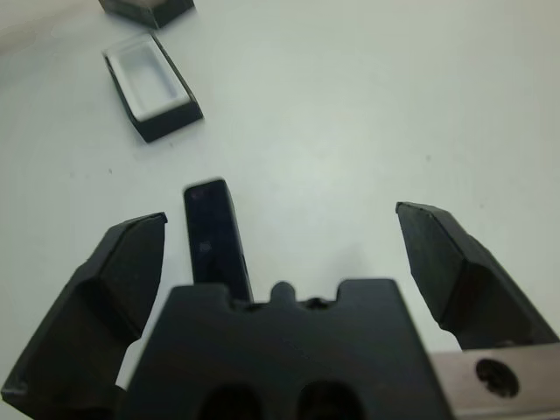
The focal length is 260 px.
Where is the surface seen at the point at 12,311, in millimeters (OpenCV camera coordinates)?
(-171, 53, 154)

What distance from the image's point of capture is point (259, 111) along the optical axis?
21.3 centimetres

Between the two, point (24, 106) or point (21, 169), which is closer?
point (21, 169)

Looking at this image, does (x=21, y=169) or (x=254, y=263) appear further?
(x=21, y=169)

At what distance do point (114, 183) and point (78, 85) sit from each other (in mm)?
137

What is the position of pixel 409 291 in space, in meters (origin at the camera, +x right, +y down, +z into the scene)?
(0.068, 0.038, 0.147)

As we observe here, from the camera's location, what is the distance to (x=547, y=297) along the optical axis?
140mm

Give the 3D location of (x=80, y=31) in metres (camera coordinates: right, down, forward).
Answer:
(-0.240, -0.221, 0.287)

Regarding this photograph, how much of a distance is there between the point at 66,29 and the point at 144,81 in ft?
0.576

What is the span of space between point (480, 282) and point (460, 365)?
0.112 ft

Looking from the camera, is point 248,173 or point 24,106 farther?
point 24,106

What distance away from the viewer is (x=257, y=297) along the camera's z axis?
5.89 inches

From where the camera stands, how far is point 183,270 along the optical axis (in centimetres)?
16.0

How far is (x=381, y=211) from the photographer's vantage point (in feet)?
0.555

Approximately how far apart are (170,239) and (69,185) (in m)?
0.098

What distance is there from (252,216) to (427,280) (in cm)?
11.2

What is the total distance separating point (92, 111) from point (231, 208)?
176 mm

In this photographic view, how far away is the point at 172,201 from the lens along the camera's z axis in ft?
0.597

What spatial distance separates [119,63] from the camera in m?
0.224

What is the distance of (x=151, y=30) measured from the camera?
0.274 m

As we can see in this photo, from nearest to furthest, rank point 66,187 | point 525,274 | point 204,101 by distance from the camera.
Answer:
1. point 525,274
2. point 66,187
3. point 204,101

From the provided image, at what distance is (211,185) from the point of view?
0.552 ft

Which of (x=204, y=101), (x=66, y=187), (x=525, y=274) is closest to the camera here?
(x=525, y=274)
